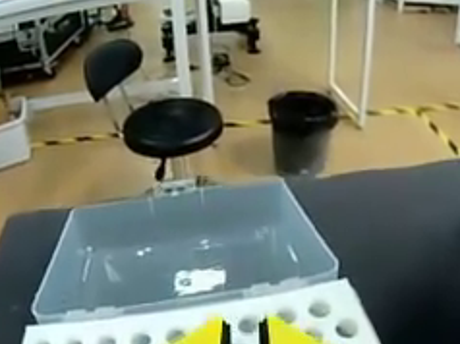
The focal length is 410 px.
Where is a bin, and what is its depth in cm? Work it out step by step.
Position in the image: (310, 151)
Edges: (273, 133), (329, 133)
Apparent size = 329 − 273 = 56 px
Physical size ≈ 20.6 cm
Distance from the camera = focal length × physical size ÷ apparent size = 410 × 20.6 ÷ 56 = 150.8 cm
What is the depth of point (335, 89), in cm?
216.0
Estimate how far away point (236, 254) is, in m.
0.241
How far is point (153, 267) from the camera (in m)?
0.234
